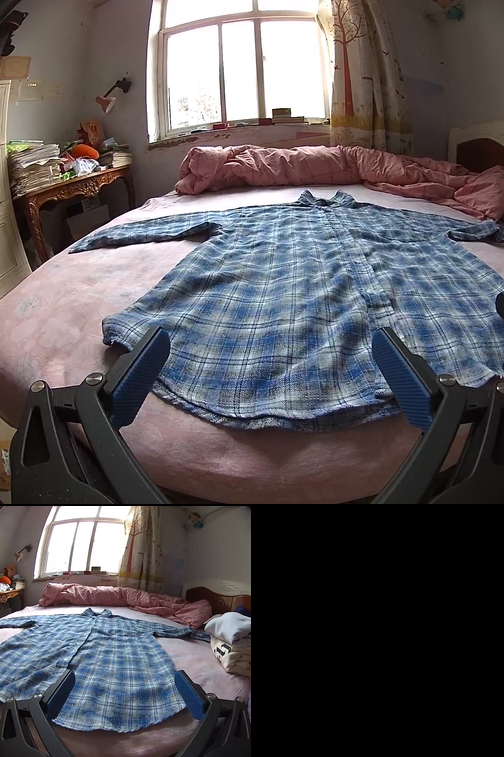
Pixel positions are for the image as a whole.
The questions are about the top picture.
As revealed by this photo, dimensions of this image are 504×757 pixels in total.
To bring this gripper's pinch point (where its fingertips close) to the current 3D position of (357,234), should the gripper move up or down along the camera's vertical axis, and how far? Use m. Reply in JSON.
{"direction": "up", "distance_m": 0.079}

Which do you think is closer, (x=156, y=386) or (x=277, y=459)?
(x=277, y=459)

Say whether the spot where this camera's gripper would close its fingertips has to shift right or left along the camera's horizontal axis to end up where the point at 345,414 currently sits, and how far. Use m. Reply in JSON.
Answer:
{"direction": "right", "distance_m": 0.059}

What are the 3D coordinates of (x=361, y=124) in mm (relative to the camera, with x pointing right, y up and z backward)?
(628, 761, -1146)

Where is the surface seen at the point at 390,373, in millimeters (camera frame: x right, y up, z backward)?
(59, -53, -81)

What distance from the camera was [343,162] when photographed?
3.692 ft

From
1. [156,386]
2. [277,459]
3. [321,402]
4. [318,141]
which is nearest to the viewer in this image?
[277,459]

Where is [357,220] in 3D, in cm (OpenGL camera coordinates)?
(28.9, 9.0, -60.4)

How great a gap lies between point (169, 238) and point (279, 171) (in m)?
0.760

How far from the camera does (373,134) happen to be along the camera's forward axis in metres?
1.164

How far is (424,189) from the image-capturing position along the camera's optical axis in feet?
2.616

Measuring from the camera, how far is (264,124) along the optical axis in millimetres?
1361

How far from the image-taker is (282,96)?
1.408m

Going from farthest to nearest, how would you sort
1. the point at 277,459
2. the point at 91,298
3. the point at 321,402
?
1. the point at 91,298
2. the point at 321,402
3. the point at 277,459

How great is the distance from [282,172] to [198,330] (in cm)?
102.0

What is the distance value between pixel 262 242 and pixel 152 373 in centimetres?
40.6

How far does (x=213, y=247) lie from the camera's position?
45.6 cm

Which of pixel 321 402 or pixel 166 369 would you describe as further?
pixel 166 369

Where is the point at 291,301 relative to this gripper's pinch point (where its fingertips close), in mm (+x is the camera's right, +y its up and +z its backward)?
(38, -22, -152)

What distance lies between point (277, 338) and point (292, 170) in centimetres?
103.5

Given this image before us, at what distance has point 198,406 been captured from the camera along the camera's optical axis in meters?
0.163

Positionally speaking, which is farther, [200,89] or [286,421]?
[200,89]

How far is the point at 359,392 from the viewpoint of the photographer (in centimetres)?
15.0

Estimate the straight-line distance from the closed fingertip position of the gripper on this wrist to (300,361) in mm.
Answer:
94

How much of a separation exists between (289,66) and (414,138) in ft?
3.358

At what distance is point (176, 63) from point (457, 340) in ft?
6.924

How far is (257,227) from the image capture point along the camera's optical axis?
0.579 m
